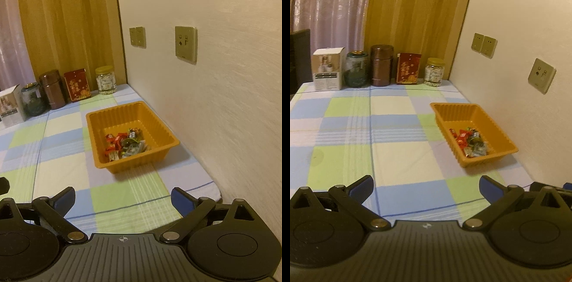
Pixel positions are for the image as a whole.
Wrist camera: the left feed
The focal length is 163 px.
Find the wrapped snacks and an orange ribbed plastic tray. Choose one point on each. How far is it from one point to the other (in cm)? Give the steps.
Wrapped snacks: pixel (125, 144), depth ~ 46.4 cm
Orange ribbed plastic tray: pixel (102, 121), depth ~ 56.4 cm
Gap across the image ~ 11.5 cm
Depth gap = 56.4 - 46.4 = 10.0 cm
Total distance = sqrt(gap across the image**2 + depth gap**2) = sqrt(11.5**2 + 10.0**2) = 15.2 cm
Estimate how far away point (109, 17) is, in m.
0.626
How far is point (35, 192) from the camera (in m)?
0.396
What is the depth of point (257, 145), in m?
0.205
